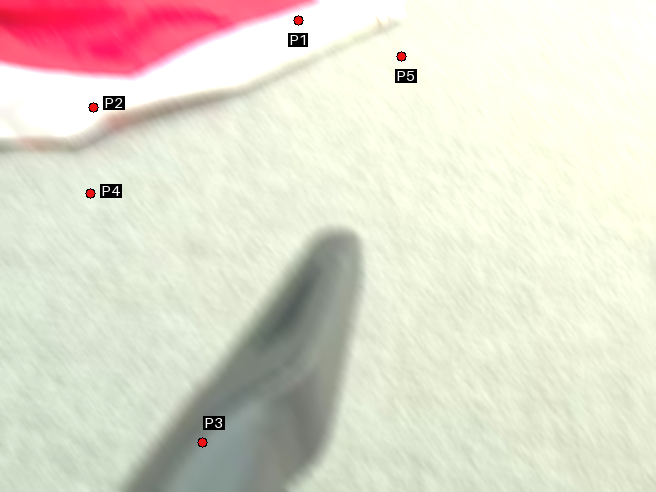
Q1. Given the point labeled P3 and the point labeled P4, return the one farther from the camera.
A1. As for the point labeled P3 and the point labeled P4, the farther away is the point labeled P4.

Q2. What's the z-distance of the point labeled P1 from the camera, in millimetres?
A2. The point labeled P1 has a depth from the camera of 311 millimetres.

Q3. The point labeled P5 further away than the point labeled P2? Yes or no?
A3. yes

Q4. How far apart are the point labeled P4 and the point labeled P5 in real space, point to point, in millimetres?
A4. The segment joining the point labeled P4 and the point labeled P5 has a length of 135 millimetres.

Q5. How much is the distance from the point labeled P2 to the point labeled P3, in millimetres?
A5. Between the point labeled P2 and the point labeled P3, the distance is 207 millimetres.

